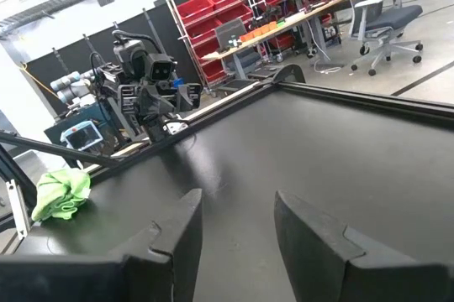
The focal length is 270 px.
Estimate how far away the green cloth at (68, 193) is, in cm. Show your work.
Actual span ≈ 11.2 cm
Opposite edges: (37, 195), (88, 193)
Span in the image = sqrt((88 - 37)^2 + (195 - 193)^2) = 51 px
Distance from the camera = focal length * actual span / span in the image = 270 * 11.2 / 51 = 59.3 cm
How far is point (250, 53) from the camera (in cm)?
325.5
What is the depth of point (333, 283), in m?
0.064
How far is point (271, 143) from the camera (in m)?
0.533
